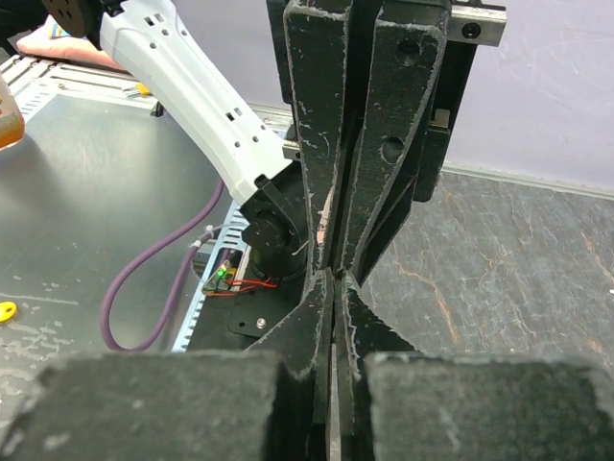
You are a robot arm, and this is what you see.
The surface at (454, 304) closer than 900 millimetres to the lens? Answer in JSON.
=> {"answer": true}
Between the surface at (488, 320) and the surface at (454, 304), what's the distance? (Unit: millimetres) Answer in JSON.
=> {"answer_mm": 43}
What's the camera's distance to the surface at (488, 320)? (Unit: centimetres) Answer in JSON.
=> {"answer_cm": 46.9}
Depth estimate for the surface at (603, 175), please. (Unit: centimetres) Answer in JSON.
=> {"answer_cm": 68.1}
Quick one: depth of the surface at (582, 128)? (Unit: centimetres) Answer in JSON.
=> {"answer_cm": 62.4}
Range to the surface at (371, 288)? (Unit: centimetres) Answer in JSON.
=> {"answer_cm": 49.0}
